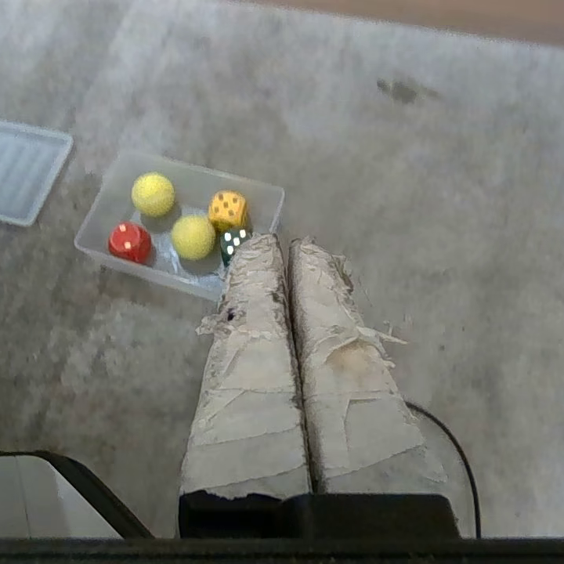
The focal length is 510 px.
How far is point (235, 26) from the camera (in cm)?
96.2
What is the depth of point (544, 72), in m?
0.853
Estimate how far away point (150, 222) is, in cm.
82.1
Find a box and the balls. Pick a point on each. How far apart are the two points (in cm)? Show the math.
Box: at (145, 275), depth ≈ 76.7 cm
Balls: at (153, 194), depth ≈ 77.0 cm
Difference in the image plane ≈ 12.4 cm
Depth difference = 77.0 − 76.7 = 0.3 cm
Distance = √(difference in the image plane² + depth difference²) = √(12.4² + 0.3²) = 12.4 cm
